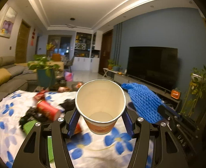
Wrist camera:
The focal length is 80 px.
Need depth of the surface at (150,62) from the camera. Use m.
1.60 meters
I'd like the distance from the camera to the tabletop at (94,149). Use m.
0.18 meters
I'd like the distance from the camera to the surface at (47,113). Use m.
0.22 meters
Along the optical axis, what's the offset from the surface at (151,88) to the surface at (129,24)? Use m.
0.71 meters
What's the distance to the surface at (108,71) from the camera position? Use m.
3.43 meters
